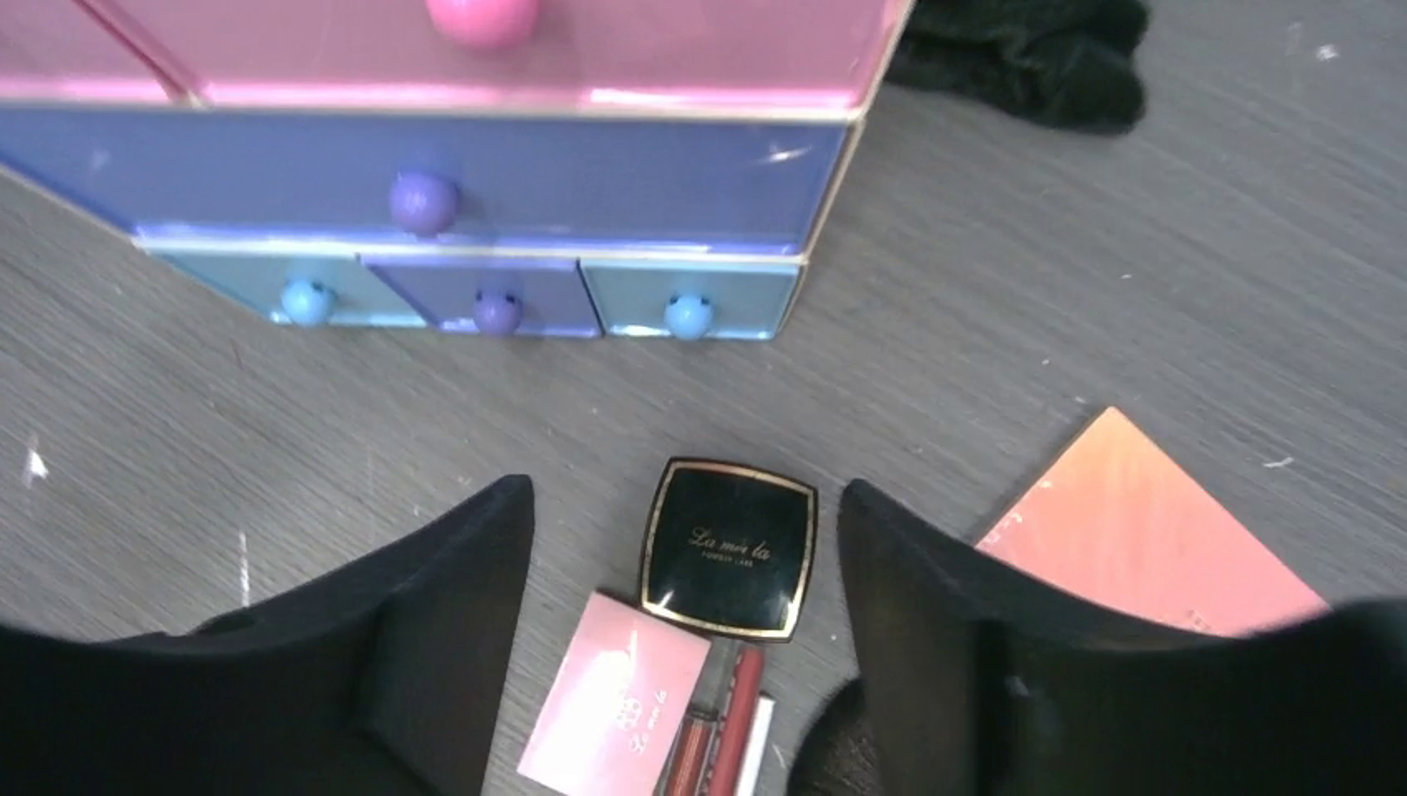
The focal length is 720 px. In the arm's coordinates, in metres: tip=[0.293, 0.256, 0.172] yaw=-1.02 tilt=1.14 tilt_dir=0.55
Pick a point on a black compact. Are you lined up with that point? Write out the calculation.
Black compact: pixel (730, 531)
Spot straight below the gripper: (686, 545)
Error right in the image ≈ 0.018 m
Error up in the image ≈ 0.006 m
Image right, in the arm's axes = (cos(yaw), sin(yaw)) = (cos(-1.02), sin(-1.02)) = (0.523, -0.852)
Image up, in the arm's axes = (-sin(yaw), cos(yaw)) = (0.852, 0.523)
Move = error right × image right + error up × image up = 0.018 × (0.523, -0.852) + 0.006 × (0.852, 0.523) = (0.015, -0.012) m
Target = tip + move = (0.293, 0.256) + (0.015, -0.012) = (0.308, 0.244) m
Length of the move = √(0.015² + (-0.012)²) = 0.019 m
Lined up (within 0.02 m)? 0.019 < 0.02, so yes
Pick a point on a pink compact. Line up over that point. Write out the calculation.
Pink compact: pixel (628, 675)
Spot straight below the gripper: (686, 545)
Error right in the image ≈ -0.022 m
Error up in the image ≈ -0.050 m
Image right, in the arm's axes = (cos(yaw), sin(yaw)) = (cos(-1.02), sin(-1.02)) = (0.523, -0.852)
Image up, in the arm's axes = (-sin(yaw), cos(yaw)) = (0.852, 0.523)
Move = error right × image right + error up × image up = -0.022 × (0.523, -0.852) + (-0.050) × (0.852, 0.523) = (-0.054, -0.007) m
Target = tip + move = (0.293, 0.256) + (-0.054, -0.007) = (0.239, 0.249) m
Length of the move = √((-0.054)² + (-0.007)²) = 0.054 m
Already lined up (within 0.02 m)? 0.054 ≥ 0.02, so no
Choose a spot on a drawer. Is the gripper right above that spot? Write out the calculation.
Drawer: pixel (661, 299)
Spot straight below the gripper: (686, 545)
Error right in the image ≈ -0.009 m
Error up in the image ≈ 0.090 m
Image right, in the arm's axes = (cos(yaw), sin(yaw)) = (cos(-1.02), sin(-1.02)) = (0.523, -0.852)
Image up, in the arm's axes = (-sin(yaw), cos(yaw)) = (0.852, 0.523)
Move = error right × image right + error up × image up = -0.009 × (0.523, -0.852) + 0.090 × (0.852, 0.523) = (0.072, 0.055) m
Target = tip + move = (0.293, 0.256) + (0.072, 0.055) = (0.365, 0.311) m
Length of the move = √(0.072² + 0.055²) = 0.091 m
Lined up (within 0.02 m)? 0.091 ≥ 0.02, so no
